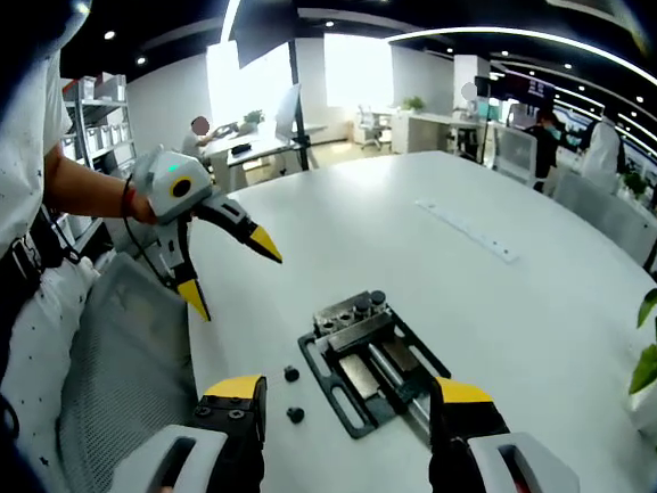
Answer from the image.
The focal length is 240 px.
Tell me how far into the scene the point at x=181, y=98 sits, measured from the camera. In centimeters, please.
295.6 cm.
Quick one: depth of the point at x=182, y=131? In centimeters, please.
324.6 cm.
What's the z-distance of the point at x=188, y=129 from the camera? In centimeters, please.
328.0 cm.
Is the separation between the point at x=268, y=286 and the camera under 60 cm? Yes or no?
Yes.
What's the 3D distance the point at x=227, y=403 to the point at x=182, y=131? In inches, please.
177.4 in.
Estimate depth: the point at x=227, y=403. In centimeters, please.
7.3 cm.
